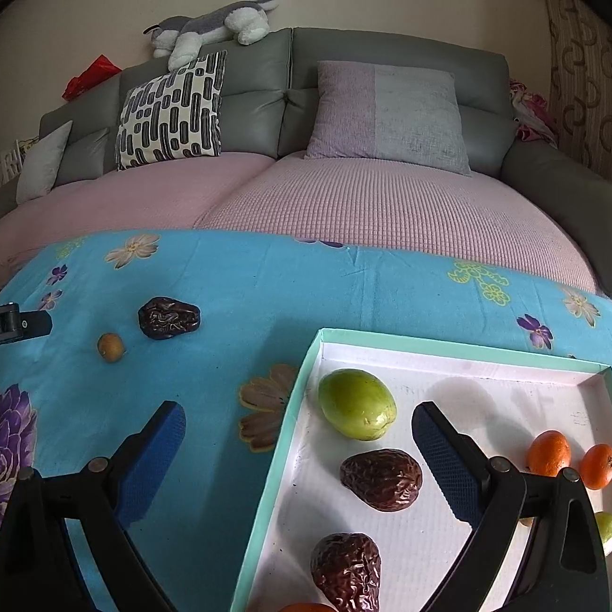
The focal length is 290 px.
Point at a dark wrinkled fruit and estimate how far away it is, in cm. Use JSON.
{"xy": [385, 479], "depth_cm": 12.3}
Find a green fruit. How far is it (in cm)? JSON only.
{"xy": [357, 402], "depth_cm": 15.0}
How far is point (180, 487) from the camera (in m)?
0.147
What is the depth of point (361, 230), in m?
0.361
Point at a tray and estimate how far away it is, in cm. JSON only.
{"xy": [498, 396], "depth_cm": 17.5}
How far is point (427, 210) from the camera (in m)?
0.384
